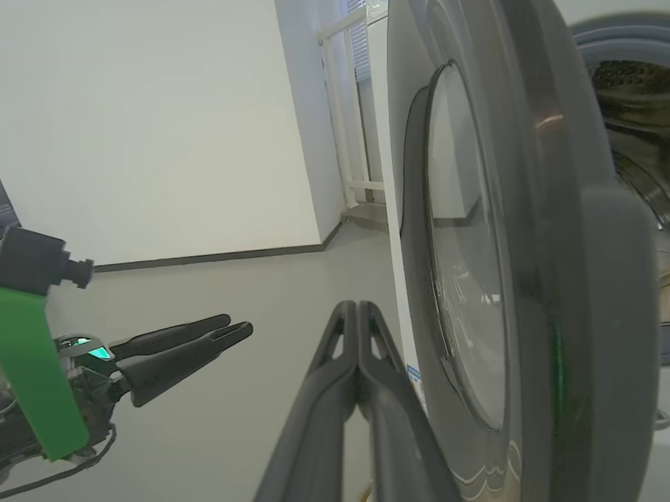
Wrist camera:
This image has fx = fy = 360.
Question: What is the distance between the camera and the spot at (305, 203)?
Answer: Roughly 181.0 cm from the viewpoint.

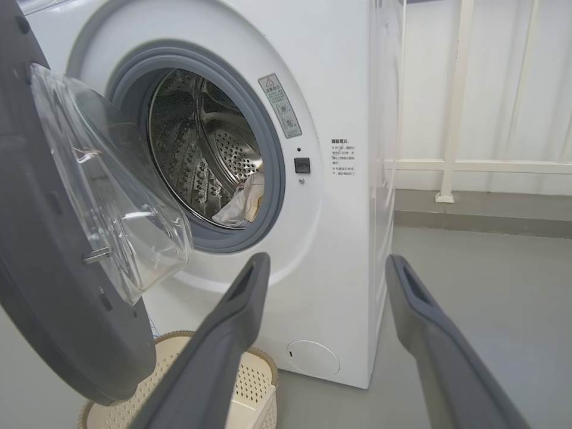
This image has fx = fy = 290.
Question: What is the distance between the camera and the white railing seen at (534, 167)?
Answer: Roughly 92.6 cm from the viewpoint.

